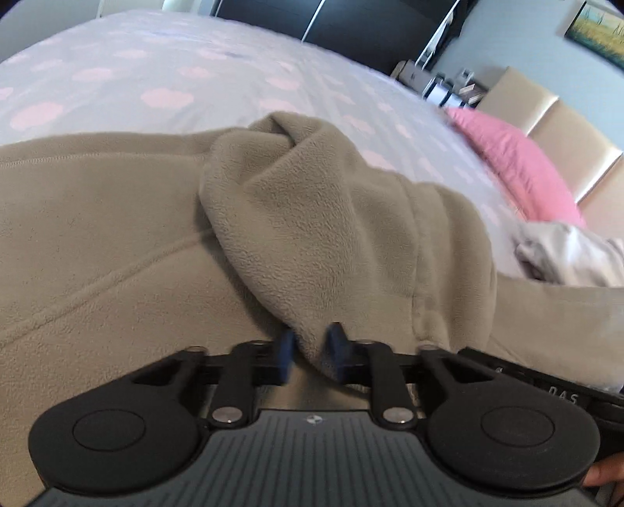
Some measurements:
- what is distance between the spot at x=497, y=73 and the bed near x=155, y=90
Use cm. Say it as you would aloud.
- two hundred two centimetres
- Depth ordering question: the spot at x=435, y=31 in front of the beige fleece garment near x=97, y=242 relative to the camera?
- nope
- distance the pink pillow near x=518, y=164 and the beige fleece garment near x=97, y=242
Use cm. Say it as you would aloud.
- one hundred thirteen centimetres
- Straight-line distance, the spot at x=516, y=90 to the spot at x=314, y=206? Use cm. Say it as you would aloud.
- one hundred seventy-six centimetres
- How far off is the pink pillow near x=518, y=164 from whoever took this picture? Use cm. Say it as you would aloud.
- eighty centimetres
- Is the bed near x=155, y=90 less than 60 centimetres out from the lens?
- yep
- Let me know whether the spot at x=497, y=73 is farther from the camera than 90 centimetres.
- yep
